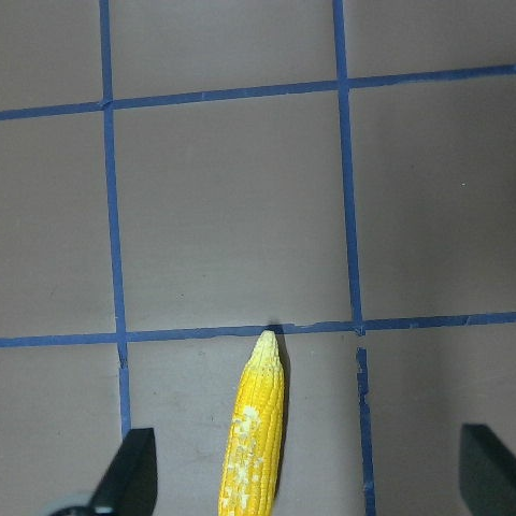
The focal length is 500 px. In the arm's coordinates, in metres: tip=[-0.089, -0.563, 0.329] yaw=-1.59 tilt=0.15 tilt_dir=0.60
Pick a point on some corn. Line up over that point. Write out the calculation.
Corn: at (254, 446)
Where the gripper would land: (307, 323)
Gap right in the image ~ -0.050 m
Gap up in the image ~ -0.107 m
Image right, in the arm's axes = (cos(yaw), sin(yaw)) = (cos(-1.59), sin(-1.59)) = (-0.019, -1.000)
Image up, in the arm's axes = (-sin(yaw), cos(yaw)) = (1.000, -0.019)
Move = gap right * image right + gap up * image up = -0.050 * (-0.019, -1.000) + (-0.107) * (1.000, -0.019) = (-0.106, 0.052) m
Target = tip + move = (-0.089, -0.563) + (-0.106, 0.052) = (-0.195, -0.511) m
Length of the move = sqrt((-0.106)**2 + 0.052**2) = 0.118 m
Lined up already (within 0.02 m)? 0.118 >= 0.02, so no
